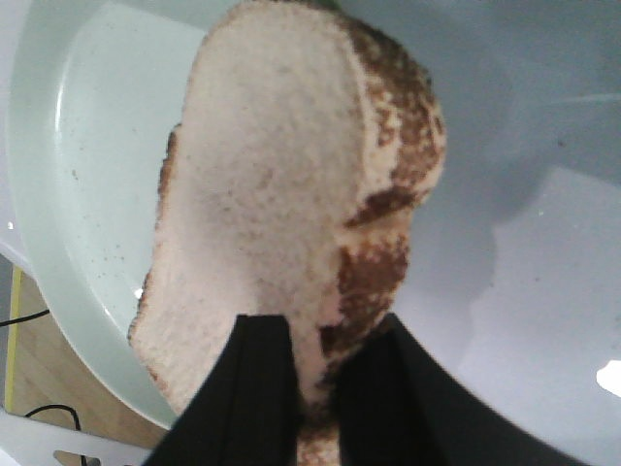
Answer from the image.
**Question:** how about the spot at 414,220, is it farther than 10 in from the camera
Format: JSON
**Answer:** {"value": false}

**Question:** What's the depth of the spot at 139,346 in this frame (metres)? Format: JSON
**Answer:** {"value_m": 0.187}

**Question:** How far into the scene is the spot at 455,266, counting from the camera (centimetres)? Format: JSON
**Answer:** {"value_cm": 14.0}

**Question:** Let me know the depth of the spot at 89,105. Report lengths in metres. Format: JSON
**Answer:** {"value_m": 0.209}

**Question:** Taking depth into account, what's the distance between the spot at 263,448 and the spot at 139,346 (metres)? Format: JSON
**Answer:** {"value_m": 0.131}

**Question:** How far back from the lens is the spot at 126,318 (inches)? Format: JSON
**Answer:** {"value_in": 8.7}

